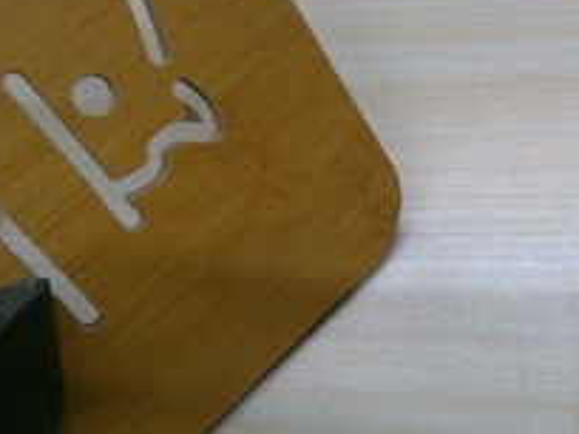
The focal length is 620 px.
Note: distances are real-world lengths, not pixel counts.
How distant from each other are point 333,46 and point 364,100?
0.070ft

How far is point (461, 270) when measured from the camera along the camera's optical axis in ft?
0.387

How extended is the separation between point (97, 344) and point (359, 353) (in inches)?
1.87

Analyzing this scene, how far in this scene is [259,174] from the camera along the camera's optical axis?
0.357 ft

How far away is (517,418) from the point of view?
0.330ft

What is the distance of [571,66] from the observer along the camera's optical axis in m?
0.141

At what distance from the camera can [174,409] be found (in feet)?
0.304

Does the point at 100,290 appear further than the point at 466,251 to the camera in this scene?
No

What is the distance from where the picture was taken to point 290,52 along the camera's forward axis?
0.110 meters

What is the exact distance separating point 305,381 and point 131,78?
2.38 inches

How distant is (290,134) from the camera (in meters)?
0.111

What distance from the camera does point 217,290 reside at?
0.107 metres

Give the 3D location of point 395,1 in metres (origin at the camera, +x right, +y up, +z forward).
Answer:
(0.028, 0.056, 0.165)

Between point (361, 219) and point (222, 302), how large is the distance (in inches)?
1.22

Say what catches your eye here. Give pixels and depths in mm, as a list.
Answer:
- slotted bamboo panel [52,182]: 97 mm

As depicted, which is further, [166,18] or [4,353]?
[166,18]

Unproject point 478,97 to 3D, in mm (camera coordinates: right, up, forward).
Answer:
(43, 27, 141)

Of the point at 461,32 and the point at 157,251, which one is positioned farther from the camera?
the point at 461,32
